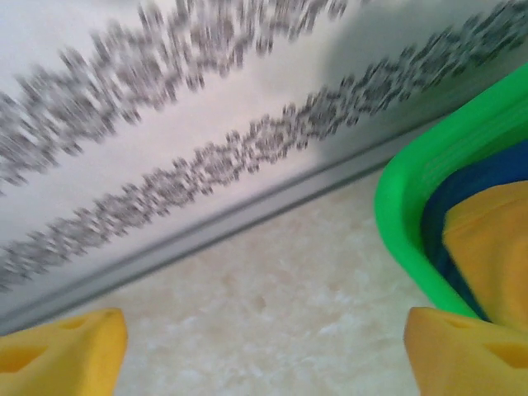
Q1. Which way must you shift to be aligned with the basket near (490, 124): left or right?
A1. Pretty sure it's right.

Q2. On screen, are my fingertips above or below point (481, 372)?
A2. The fingertips appear above point (481, 372) in the image.

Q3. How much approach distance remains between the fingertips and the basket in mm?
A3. 196 mm more.

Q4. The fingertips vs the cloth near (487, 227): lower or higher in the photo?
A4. The fingertips are lower in the photo.

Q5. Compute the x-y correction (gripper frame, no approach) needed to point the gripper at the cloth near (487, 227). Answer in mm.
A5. Go 148 mm right and 36 mm down.

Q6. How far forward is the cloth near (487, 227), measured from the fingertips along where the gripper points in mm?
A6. 116 mm.

